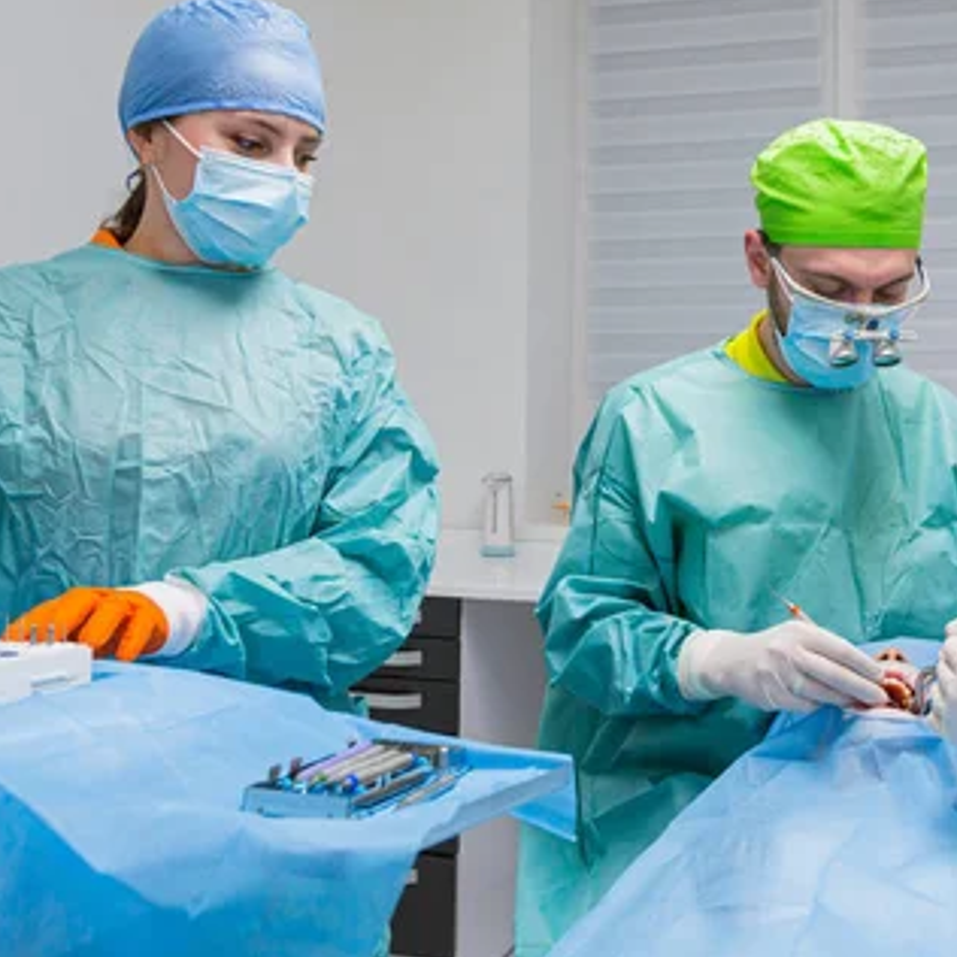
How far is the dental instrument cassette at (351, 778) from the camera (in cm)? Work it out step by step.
Opposite edges: (243, 808), (452, 755)
Actual size ≈ 14.7 cm
Apparent size = √((452 - 243)² + (808 - 755)²) = 216 px
Focal length ≈ 1270 px
Distance from the camera = focal length × actual size / apparent size = 1270 × 14.7 / 216 = 86.4 cm
